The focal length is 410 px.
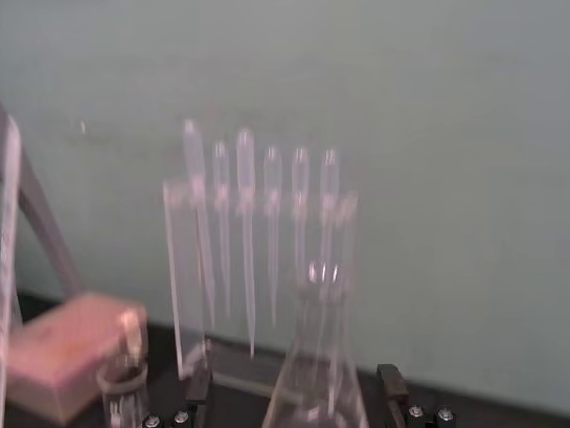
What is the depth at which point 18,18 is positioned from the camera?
0.748m

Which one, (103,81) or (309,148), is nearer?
(309,148)

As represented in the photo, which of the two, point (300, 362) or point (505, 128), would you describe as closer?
point (300, 362)

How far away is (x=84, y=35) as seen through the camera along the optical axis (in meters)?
0.711

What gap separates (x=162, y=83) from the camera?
68.7cm

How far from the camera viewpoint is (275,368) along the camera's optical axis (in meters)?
0.395

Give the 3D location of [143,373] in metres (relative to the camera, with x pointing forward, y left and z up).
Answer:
(0.326, 0.116, -0.130)

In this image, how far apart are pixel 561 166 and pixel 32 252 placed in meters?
0.999

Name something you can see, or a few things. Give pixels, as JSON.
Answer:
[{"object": "thermometer", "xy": [3, 324]}]

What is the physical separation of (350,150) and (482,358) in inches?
14.73

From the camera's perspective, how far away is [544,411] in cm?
35.2

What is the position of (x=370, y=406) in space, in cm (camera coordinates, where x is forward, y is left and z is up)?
(36.0, -7.6, -17.2)

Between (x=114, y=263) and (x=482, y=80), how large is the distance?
72.6 cm

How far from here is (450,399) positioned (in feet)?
1.204

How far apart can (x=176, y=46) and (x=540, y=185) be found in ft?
1.848

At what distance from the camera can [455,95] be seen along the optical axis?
54.5 cm

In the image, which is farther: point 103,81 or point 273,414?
point 103,81

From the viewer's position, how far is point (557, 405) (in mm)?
605
